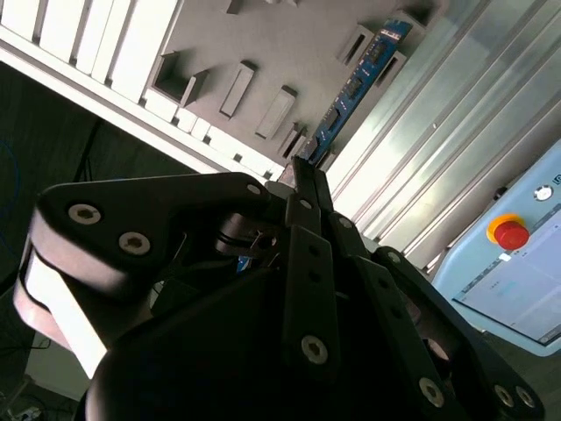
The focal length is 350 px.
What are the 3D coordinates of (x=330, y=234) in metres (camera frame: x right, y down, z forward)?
(0.018, 0.010, 0.124)

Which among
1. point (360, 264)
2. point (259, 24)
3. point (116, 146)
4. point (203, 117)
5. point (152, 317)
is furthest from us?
point (116, 146)

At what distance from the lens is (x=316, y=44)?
32.8 centimetres

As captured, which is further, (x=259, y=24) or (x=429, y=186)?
(x=429, y=186)

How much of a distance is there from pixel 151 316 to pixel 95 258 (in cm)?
1.7

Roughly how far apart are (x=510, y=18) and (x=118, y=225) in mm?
381

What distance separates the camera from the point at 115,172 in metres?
1.357

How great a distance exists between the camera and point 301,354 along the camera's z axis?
0.066 m

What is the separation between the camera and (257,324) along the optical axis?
7.5 cm

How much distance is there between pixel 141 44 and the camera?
34.9 cm

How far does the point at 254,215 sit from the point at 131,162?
1.350m

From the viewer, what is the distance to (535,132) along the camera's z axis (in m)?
0.355

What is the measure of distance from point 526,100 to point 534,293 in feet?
0.758

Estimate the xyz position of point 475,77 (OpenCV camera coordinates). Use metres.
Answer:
(0.191, -0.127, 0.335)

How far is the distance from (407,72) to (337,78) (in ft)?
0.226

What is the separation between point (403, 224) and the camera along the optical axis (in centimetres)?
41.9

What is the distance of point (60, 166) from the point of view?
1.370 metres

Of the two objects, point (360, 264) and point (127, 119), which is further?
point (127, 119)

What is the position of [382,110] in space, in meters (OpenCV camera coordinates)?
(0.106, -0.100, 0.357)

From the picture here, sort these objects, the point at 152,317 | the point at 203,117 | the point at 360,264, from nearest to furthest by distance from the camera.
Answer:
the point at 152,317 → the point at 360,264 → the point at 203,117

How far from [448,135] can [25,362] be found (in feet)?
7.576

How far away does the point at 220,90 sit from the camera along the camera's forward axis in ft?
1.169

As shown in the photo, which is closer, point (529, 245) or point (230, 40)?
point (230, 40)
